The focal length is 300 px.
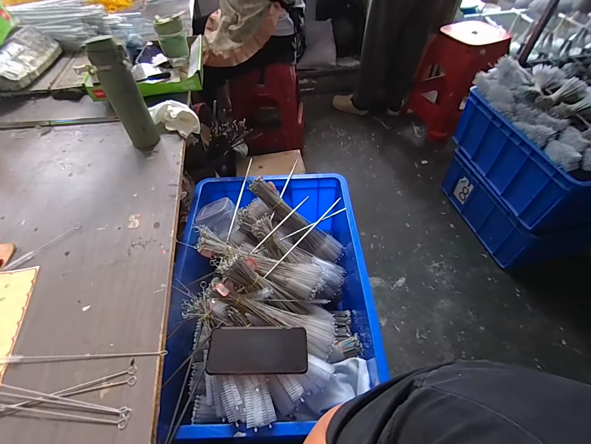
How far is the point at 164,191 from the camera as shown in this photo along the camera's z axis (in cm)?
61.5

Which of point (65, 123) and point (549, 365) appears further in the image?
point (549, 365)

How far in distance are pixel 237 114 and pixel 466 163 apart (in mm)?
1162

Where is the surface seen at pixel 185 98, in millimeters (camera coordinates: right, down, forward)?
(-308, -346, 845)

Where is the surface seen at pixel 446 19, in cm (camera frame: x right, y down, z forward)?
(81.2, -109.1, 162.2)

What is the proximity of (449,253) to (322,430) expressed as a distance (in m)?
1.122

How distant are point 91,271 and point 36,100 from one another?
69.1 centimetres

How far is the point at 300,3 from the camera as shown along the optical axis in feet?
4.307

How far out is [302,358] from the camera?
503 mm

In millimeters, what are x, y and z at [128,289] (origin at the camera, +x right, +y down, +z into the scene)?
(-267, 108, 482)

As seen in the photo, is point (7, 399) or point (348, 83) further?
point (348, 83)

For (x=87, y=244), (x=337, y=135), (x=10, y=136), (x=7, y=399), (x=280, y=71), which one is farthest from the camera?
(x=337, y=135)

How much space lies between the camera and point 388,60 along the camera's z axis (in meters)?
1.614

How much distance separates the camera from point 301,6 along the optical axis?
4.201 feet

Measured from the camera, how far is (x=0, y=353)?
0.421 m

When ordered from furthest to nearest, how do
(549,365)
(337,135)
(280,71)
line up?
(337,135) → (280,71) → (549,365)

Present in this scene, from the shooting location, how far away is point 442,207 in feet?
4.756

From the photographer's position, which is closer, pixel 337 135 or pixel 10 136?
pixel 10 136

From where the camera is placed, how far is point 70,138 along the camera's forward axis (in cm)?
74.0

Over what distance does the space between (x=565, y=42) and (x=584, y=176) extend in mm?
1310

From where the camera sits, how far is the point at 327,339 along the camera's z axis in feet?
1.753

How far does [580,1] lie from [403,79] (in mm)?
714

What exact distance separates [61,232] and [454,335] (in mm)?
1188
